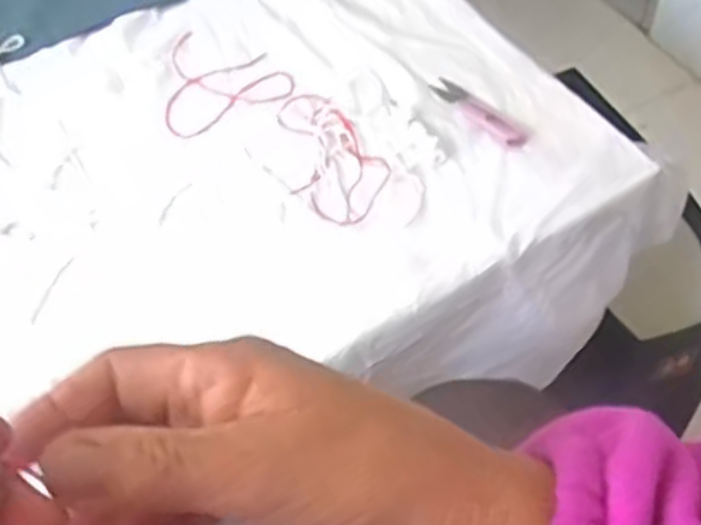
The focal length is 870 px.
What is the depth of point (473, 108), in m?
0.714
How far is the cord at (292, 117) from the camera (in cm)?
70.3
